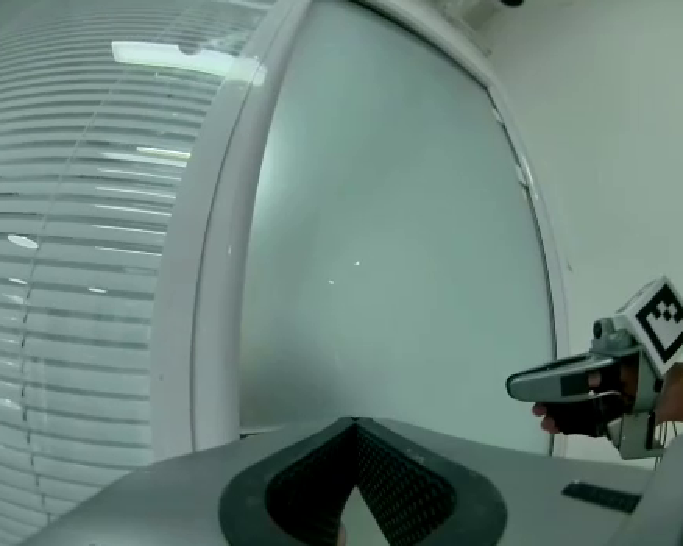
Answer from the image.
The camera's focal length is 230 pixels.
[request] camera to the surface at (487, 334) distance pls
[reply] Approximately 43.0 centimeters
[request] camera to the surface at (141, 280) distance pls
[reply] Approximately 16.9 centimeters
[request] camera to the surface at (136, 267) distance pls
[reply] Approximately 17.0 centimeters
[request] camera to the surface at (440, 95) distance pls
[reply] Approximately 59.2 centimeters
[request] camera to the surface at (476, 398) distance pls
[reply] Approximately 37.9 centimeters
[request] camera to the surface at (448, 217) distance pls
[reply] Approximately 44.9 centimeters
